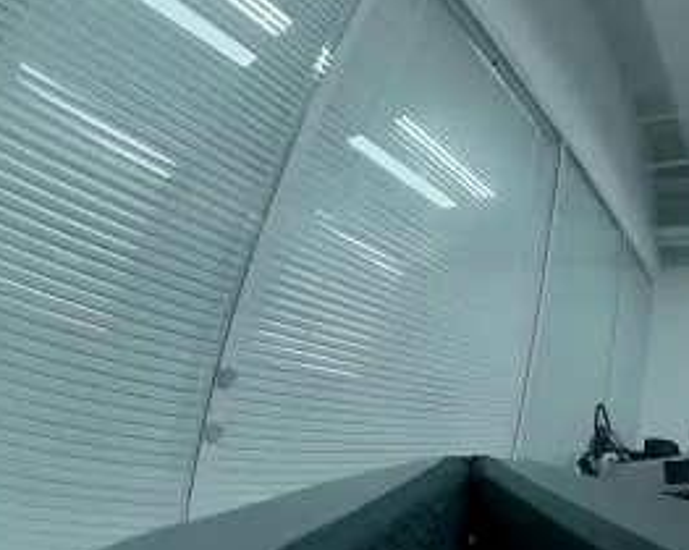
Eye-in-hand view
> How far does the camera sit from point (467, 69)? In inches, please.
50.1 in
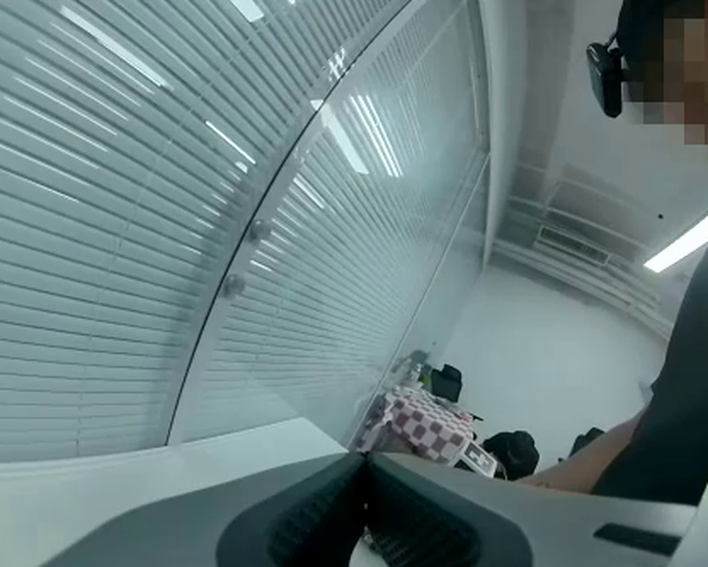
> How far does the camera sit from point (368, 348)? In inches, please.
44.7 in
